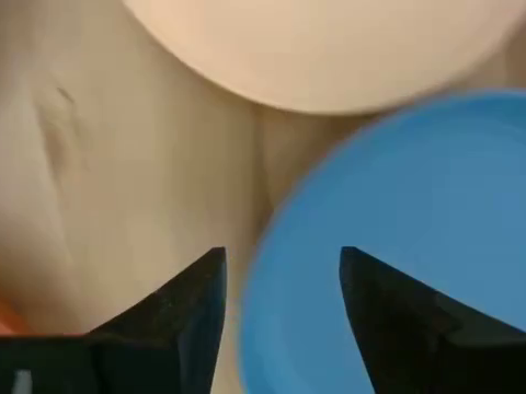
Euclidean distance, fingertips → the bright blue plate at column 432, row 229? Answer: 9.7 centimeters
